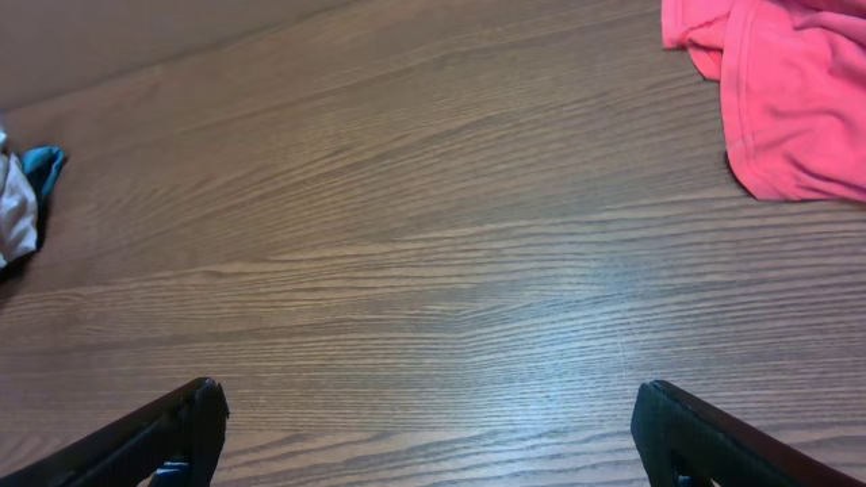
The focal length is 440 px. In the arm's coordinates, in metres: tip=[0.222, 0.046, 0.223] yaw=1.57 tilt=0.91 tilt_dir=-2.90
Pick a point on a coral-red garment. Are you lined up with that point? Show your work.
Coral-red garment: at (780, 48)
Where the gripper would land if it went straight down: (531, 436)
Offset right in the picture ≈ 0.221 m
Offset up in the picture ≈ 0.279 m
Picture right, in the arm's axes = (cos(yaw), sin(yaw)) = (cos(1.57), sin(1.57)) = (0.001, 1.000)
Picture up, in the arm's axes = (-sin(yaw), cos(yaw)) = (-1.000, 0.001)
Move = offset right × picture right + offset up × picture up = 0.221 × (0.001, 1.000) + 0.279 × (-1.000, 0.001) = (-0.279, 0.221) m
Goal = tip + move = (0.222, 0.046) + (-0.279, 0.221) = (-0.057, 0.267) m
Length of the move = √((-0.279)² + 0.221²) = 0.356 m
Lined up (within 0.02 m)? 0.356 ≥ 0.02, so no
